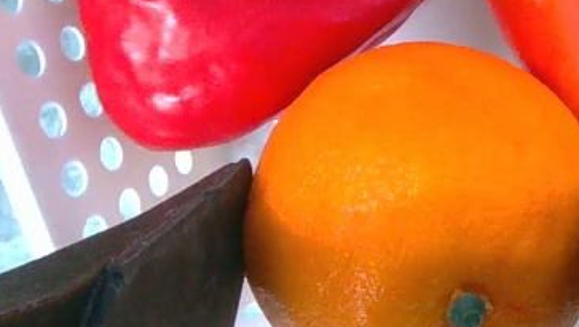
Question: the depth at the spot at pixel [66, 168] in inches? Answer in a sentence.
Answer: In this image, the depth of the spot at pixel [66, 168] is roughly 7.1in.

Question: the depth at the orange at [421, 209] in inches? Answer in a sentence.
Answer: In this image, the depth of the orange at [421, 209] is roughly 4.5in.

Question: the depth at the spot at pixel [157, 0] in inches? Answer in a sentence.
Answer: In this image, the depth of the spot at pixel [157, 0] is roughly 6.3in.

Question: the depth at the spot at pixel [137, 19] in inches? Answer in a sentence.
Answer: In this image, the depth of the spot at pixel [137, 19] is roughly 6.3in.

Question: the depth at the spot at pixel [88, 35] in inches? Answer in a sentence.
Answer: In this image, the depth of the spot at pixel [88, 35] is roughly 6.7in.

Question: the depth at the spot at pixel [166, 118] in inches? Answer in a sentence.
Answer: In this image, the depth of the spot at pixel [166, 118] is roughly 6.6in.

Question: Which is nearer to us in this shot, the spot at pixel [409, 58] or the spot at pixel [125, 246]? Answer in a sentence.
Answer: Of the spot at pixel [409, 58] and the spot at pixel [125, 246], the lower depth value goes to the spot at pixel [125, 246].

